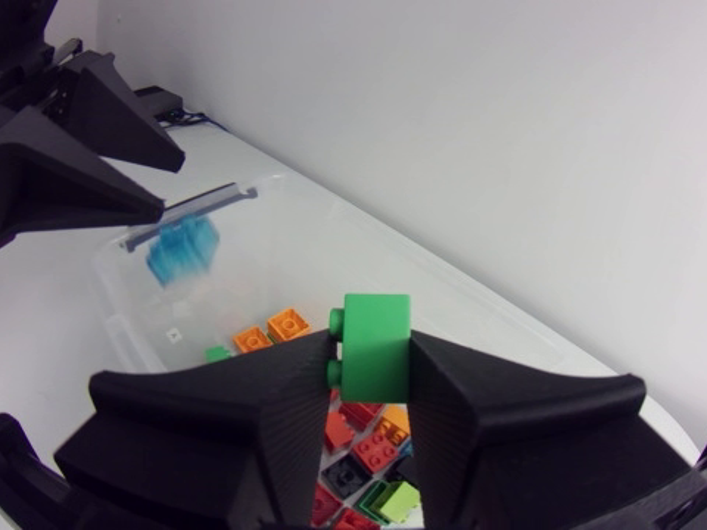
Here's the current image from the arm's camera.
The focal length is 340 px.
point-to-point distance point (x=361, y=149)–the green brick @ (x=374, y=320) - 490 millimeters
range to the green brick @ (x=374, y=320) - 93 millimeters
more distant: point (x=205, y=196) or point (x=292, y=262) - point (x=292, y=262)
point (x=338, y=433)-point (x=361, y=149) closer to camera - point (x=338, y=433)
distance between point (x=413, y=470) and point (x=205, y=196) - 278 millimeters
